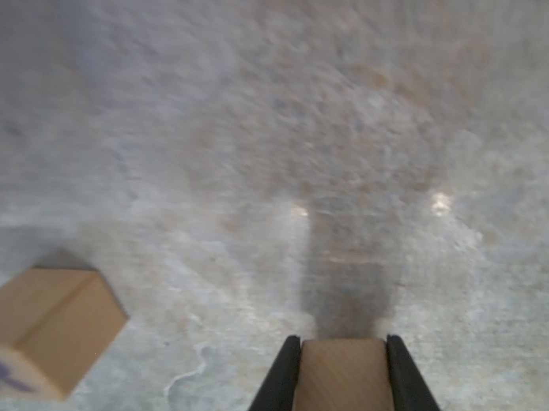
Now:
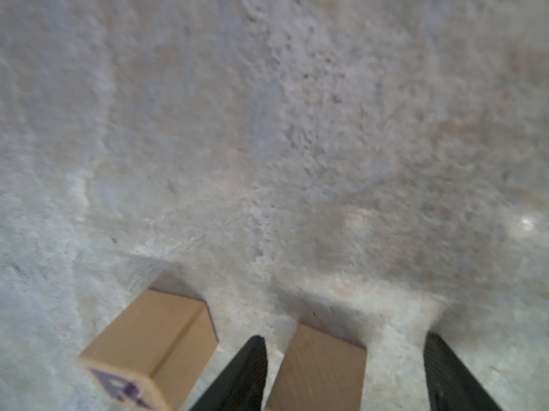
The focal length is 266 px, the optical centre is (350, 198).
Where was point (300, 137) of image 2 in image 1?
[127, 39]
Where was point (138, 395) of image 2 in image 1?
[12, 376]
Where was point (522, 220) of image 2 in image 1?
[371, 102]
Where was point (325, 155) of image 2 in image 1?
[160, 58]
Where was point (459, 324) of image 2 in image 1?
[353, 240]
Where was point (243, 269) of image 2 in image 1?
[123, 220]
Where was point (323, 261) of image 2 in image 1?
[200, 192]
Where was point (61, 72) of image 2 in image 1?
out of view
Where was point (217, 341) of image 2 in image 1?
[126, 317]
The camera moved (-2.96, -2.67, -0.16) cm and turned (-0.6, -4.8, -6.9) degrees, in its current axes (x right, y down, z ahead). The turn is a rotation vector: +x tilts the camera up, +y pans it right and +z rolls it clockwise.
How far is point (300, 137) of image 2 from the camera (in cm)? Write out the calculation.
Match in image 1: (127, 39)
Lens distortion: small, but non-square pixels can throw off triangulation
Depth by eye ≈ 6.7 cm
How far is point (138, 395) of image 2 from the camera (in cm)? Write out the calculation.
Match in image 1: (12, 376)
Lens distortion: small, but non-square pixels can throw off triangulation
Depth by eye ≈ 9.5 cm
